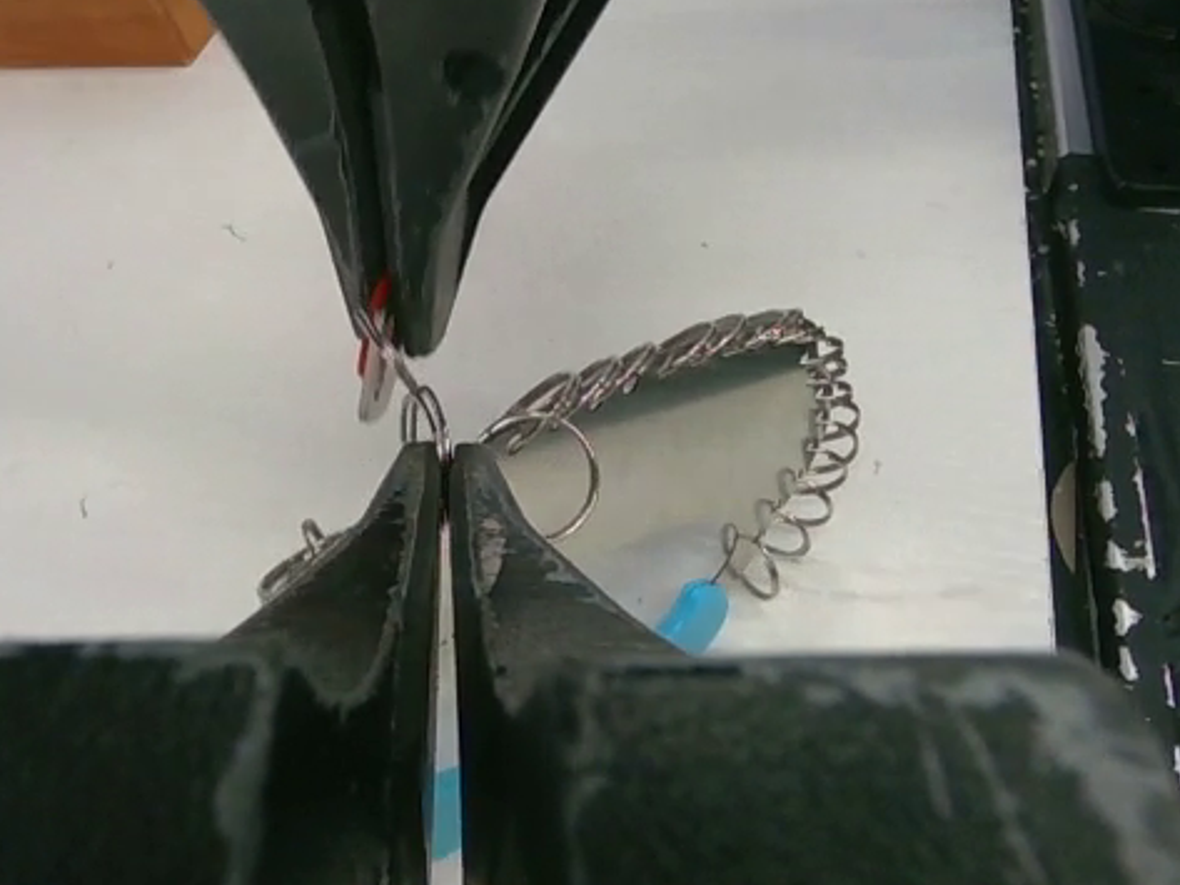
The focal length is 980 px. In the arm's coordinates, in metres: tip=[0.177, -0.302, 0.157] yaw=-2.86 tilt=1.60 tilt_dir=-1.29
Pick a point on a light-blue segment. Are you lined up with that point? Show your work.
Light-blue segment: at (694, 617)
Spot straight below the gripper: (446, 462)
Error right in the picture ≈ 0.031 m
Error up in the picture ≈ 0.033 m (measured parallel to the ground, though from here the point appears below the landing spot)
Picture right, in the arm's axes = (cos(yaw), sin(yaw)) = (cos(-2.86), sin(-2.86)) = (-0.961, -0.278)
Picture up, in the arm's axes = (-sin(yaw), cos(yaw)) = (0.278, -0.961)
Move = error right · picture right + error up · picture up = 0.031 · (-0.961, -0.278) + 0.033 · (0.278, -0.961) = (-0.021, -0.040) m
Goal = tip + move = (0.177, -0.302) + (-0.021, -0.040) = (0.156, -0.342) m
Length of the move = √((-0.021)² + (-0.040)²) = 0.045 m
Lined up (within 0.02 m)? 0.045 ≥ 0.02, so no
